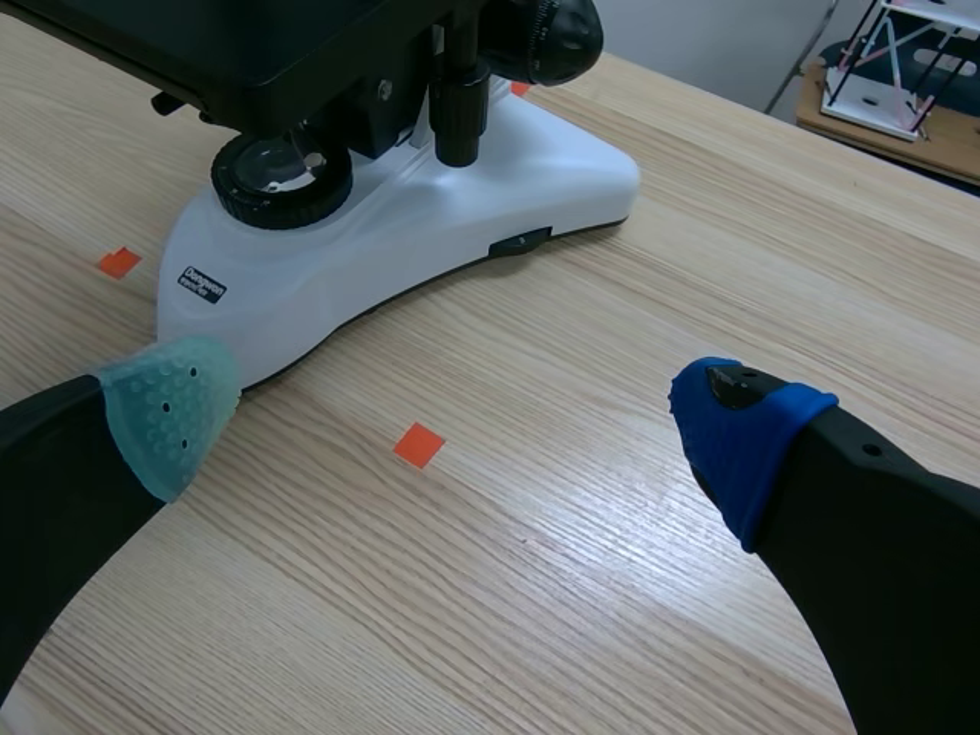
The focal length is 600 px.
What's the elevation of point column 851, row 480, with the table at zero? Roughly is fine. Its height is 21 centimetres.
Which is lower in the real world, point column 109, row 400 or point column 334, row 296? It's point column 334, row 296.
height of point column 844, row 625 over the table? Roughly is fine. Its height is 20 centimetres.
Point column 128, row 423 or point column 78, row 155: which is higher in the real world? It's point column 128, row 423.
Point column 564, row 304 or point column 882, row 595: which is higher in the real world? It's point column 882, row 595.
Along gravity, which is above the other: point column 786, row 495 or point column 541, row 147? Point column 786, row 495 is higher.
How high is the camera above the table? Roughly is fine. The camera is at 28 centimetres.
